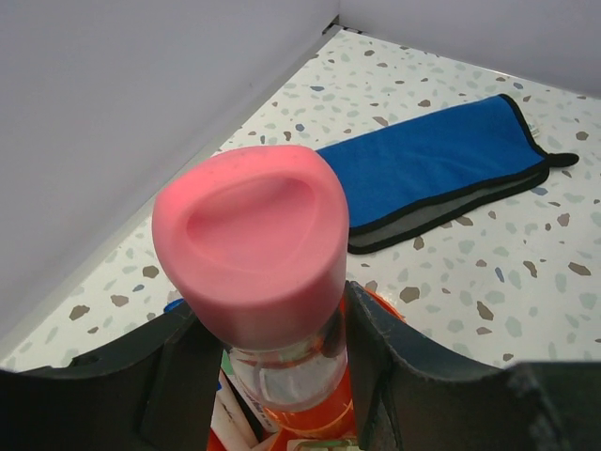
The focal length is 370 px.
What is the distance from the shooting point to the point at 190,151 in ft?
1.610

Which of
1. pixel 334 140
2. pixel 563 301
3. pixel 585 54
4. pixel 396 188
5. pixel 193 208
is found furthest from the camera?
pixel 585 54

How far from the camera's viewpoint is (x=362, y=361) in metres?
0.100

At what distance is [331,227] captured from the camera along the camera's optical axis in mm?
85

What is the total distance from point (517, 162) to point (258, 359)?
0.441m

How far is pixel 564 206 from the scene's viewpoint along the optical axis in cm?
41.0

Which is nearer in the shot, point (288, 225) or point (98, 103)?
point (288, 225)

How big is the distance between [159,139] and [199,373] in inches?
15.97

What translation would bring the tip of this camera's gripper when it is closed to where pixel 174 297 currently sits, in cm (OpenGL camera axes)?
(-12.6, -4.6, -22.3)

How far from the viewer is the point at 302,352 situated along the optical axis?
0.110 meters

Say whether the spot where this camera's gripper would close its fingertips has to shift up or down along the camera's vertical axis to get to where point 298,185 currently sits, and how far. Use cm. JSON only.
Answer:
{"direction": "up", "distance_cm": 3.5}

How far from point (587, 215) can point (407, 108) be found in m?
0.256

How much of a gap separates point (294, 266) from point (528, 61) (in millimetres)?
658

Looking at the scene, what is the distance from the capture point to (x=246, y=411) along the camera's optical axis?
0.251 m

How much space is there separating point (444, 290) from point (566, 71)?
43.7cm

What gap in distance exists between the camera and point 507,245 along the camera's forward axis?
386mm

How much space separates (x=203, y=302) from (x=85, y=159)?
368 mm

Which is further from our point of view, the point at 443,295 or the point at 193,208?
the point at 443,295

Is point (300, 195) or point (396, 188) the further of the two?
point (396, 188)

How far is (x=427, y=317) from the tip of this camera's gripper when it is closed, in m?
0.242

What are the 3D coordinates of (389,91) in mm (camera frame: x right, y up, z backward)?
(122, 202, -539)

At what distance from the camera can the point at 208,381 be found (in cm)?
11.1

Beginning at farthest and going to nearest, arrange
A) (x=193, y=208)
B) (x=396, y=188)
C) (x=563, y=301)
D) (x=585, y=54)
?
(x=585, y=54) > (x=396, y=188) > (x=563, y=301) > (x=193, y=208)

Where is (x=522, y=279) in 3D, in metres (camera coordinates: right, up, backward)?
(0.216, -0.051, -0.364)

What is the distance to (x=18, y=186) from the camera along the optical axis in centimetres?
32.8

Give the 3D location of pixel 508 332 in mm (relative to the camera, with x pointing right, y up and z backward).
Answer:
(187, -96, -335)

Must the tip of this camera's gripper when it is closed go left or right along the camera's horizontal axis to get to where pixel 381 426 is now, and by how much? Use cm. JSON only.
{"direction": "right", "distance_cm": 2.4}
